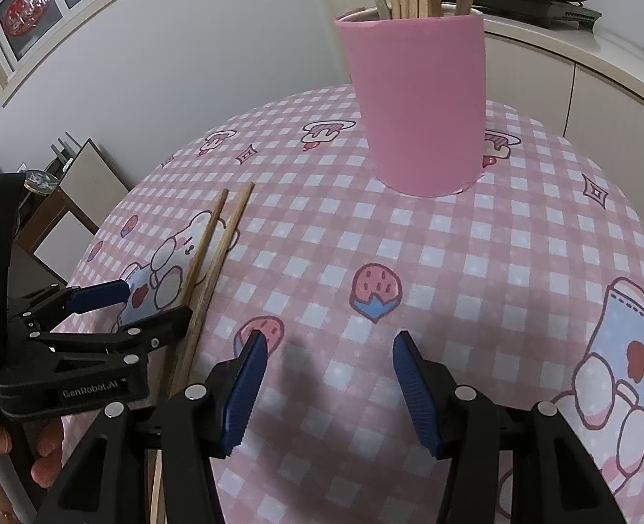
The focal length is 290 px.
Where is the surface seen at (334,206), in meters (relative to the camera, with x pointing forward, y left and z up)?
(0.188, -0.008, 0.036)

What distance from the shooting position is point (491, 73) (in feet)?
0.932

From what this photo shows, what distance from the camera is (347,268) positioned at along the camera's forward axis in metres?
0.158

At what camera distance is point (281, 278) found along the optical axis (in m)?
0.167

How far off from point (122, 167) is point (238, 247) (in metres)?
1.539

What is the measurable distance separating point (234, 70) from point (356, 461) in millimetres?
1614

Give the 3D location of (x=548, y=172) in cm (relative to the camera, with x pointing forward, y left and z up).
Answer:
(15.2, -15.9, 6.4)

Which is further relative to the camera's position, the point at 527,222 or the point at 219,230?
the point at 219,230

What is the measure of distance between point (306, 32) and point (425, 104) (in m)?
1.610

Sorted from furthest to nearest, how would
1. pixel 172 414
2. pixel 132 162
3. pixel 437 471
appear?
pixel 132 162 > pixel 437 471 > pixel 172 414

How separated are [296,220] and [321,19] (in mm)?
1642

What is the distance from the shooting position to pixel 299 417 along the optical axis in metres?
0.118

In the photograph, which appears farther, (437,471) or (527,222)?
(527,222)

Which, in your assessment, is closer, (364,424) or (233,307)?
(364,424)

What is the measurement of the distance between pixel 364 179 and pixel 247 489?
19.7 cm

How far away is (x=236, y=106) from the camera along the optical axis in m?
1.366

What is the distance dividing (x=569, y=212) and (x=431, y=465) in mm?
163

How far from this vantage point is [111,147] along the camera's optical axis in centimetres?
113.7

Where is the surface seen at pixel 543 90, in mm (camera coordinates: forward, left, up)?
(230, -266, 209)

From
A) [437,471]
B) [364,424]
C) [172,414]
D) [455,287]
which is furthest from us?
[455,287]

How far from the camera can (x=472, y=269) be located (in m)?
0.134

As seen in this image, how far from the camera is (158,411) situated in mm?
70

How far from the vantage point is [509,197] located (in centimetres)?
15.2
